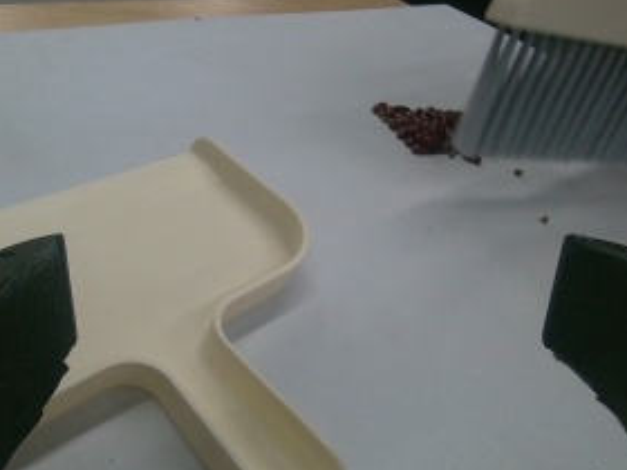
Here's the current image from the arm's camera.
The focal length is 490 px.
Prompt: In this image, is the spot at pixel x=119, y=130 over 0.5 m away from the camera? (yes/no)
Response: No

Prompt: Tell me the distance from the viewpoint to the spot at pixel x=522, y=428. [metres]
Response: 0.195

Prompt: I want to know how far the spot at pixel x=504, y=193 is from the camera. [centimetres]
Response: 33.0

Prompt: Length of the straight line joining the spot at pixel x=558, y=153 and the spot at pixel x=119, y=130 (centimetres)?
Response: 25.5

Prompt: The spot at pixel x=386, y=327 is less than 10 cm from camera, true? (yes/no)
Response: No

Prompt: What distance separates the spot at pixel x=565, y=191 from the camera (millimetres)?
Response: 356

